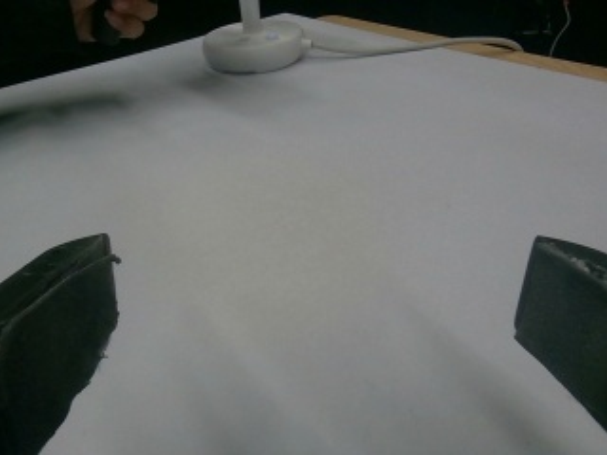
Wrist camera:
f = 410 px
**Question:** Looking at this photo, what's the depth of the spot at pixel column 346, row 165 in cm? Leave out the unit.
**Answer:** 29.3

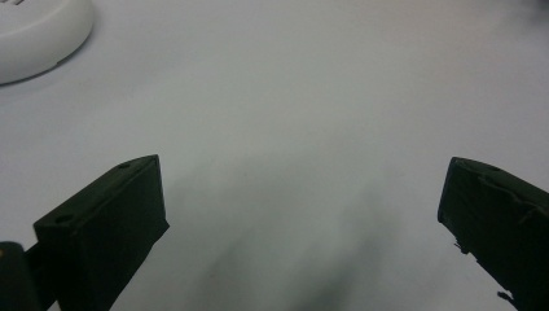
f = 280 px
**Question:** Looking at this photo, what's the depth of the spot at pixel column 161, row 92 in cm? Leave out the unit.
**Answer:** 17.9

